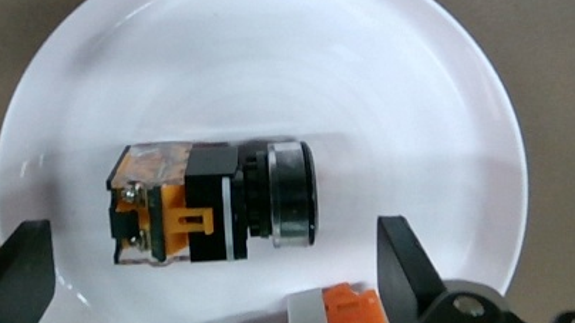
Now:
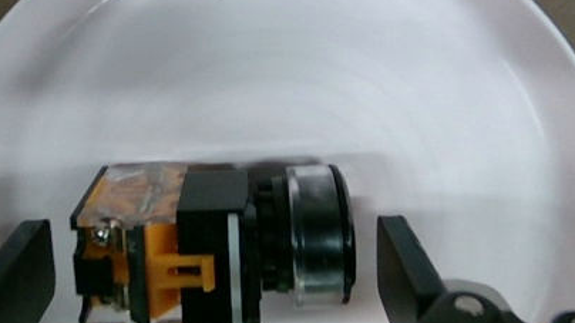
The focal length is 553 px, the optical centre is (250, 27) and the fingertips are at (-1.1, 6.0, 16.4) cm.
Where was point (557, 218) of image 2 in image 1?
[480, 182]
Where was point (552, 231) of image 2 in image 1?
[476, 191]
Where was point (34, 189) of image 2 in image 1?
[75, 163]
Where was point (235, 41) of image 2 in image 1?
[230, 47]
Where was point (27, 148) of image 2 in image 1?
[69, 132]
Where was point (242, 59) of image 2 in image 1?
[236, 60]
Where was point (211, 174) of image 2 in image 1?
[210, 150]
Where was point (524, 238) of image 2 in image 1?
[455, 197]
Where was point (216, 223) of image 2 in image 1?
[213, 184]
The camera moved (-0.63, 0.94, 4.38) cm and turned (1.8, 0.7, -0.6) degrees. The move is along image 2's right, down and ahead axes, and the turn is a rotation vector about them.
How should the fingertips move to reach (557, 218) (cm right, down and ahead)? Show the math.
Match in image 1: (480, 182)
Lens distortion: small
Without the rotation = (480, 182) rotated by (-1.8, -0.7, 0.6) degrees = (473, 202)
Disparity in x = 473 - 557 = -84 px
Pixels from centre = 473 - 250 = 223 px
Depth = (focal length · move right - pixels from centre · move ahead) / disparity = (553 · (-0.63) - 223 · 4.38) / (-84) = (-348.39 - 976.74) / (-84) = -1325.13 / (-84) = 15.8 cm
Right of the camera = (x - centre x) · depth / focal length = (557 - 250) · 15.8 / 553 = 8.8 cm
Down from the camera = (y - centre y) · depth / focal length = (218 - 27) · 15.8 / 553 = 5.5 cm
Offset = (right, down, depth) - fingertips = (8.8, 5.5, 15.8) - (-1.1, 6.0, 16.4) = (9.9, -0.5, -0.6) cm
Between the fingers? no
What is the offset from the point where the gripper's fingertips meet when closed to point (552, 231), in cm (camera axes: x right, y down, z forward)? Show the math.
Match in image 1: (476, 191)
Lens distortion: small
Without the rotation = (476, 191) rotated by (-1.8, -0.7, 0.6) degrees = (469, 212)
Disparity in x = 469 - 552 = -83 px
Pixels from centre = 469 - 250 = 219 px
Depth = (focal length · move right - pixels from centre · move ahead) / disparity = (553 · (-0.63) - 219 · 4.38) / (-83) = (-348.39 - 959.22) / (-83) = -1307.61 / (-83) = 15.8 cm
Right of the camera = (x - centre x) · depth / focal length = (552 - 250) · 15.8 / 553 = 8.6 cm
Down from the camera = (y - centre y) · depth / focal length = (231 - 27) · 15.8 / 553 = 5.8 cm
Offset = (right, down, depth) - fingertips = (8.6, 5.8, 15.8) - (-1.1, 6.0, 16.4) = (9.7, -0.2, -0.6) cm
Between the fingers? no
